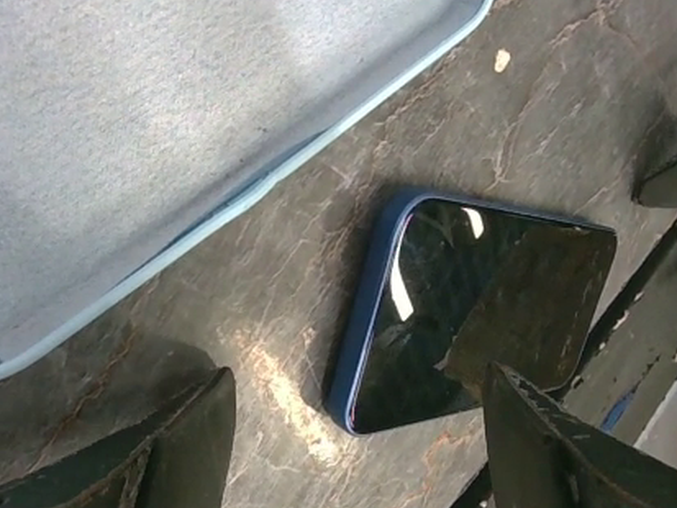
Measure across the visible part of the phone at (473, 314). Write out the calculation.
Physical span ≈ 6.9 cm
Edge pixels: (446, 413), (503, 205)
Apparent span = √((503 − 446)² + (413 − 205)²) = 216 px
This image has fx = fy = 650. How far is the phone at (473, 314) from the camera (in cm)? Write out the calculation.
Depth = focal length × physical span ÷ apparent span = 650 × 6.9 ÷ 216 = 20.8 cm
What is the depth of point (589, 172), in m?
0.246
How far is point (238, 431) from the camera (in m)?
0.161
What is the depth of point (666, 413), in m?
0.420
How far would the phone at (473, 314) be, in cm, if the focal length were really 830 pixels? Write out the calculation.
Depth = focal length × physical span ÷ apparent span = 830 × 6.9 ÷ 216 = 26.5 cm
